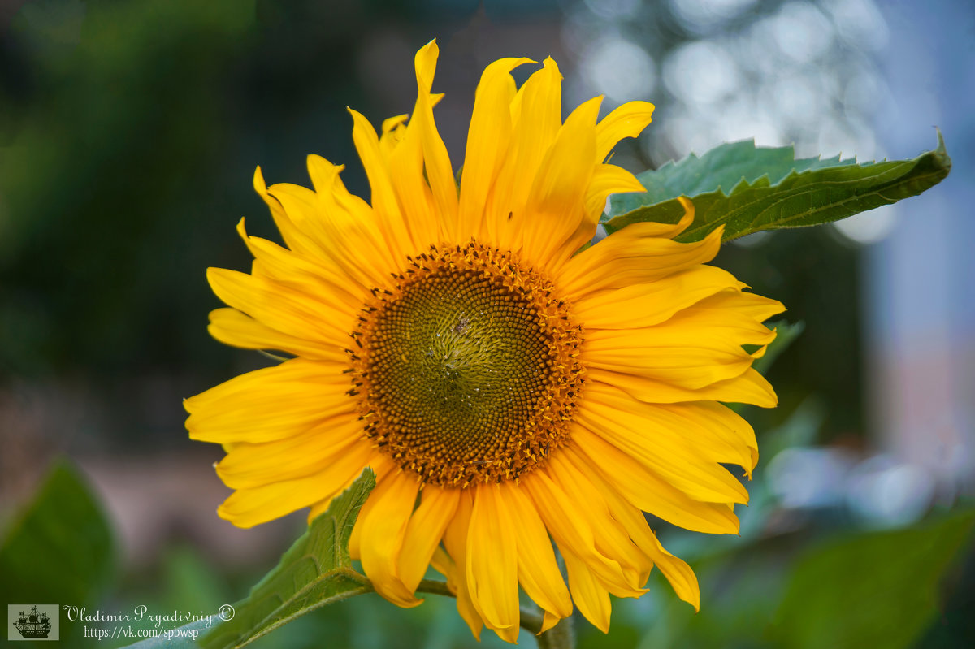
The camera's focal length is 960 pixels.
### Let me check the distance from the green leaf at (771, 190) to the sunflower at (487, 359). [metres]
It's about 0.113 m.

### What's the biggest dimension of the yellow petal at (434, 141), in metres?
It's 0.062 m long.

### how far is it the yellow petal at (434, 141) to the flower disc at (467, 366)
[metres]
About 0.078 m.

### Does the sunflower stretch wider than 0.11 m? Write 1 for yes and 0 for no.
1

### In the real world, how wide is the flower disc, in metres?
That'd be about 0.078 m.

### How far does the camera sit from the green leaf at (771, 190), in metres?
0.277 m or so.

